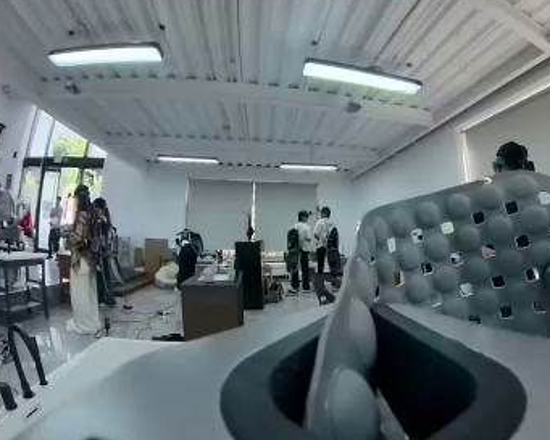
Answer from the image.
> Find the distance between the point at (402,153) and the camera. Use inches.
Approximately 148.6 inches.
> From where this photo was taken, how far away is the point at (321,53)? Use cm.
Approximately 196.2 centimetres.
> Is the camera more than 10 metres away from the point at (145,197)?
No.
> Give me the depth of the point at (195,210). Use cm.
Approximately 514.0 centimetres.
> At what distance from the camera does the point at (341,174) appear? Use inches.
Approximately 192.6 inches.
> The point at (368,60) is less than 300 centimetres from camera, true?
Yes.
